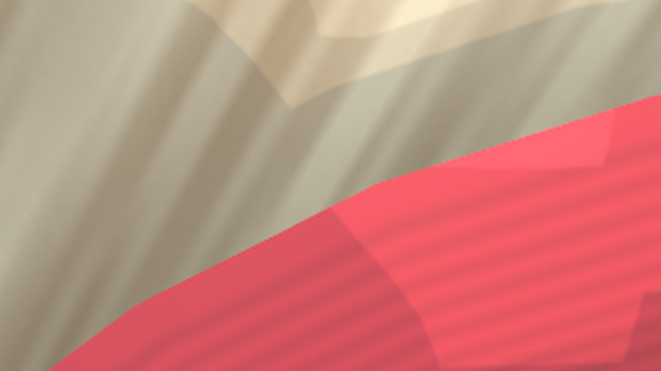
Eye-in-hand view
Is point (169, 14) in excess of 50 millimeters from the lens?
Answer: yes
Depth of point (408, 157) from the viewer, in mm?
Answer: Close to 101 millimeters.
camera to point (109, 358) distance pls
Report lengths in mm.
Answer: Looks like 91 millimeters.
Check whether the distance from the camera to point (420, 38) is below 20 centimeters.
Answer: yes
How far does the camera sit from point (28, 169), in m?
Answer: Somewhere near 0.098 meters.
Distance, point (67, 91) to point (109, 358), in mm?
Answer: My estimate is 24 millimeters.
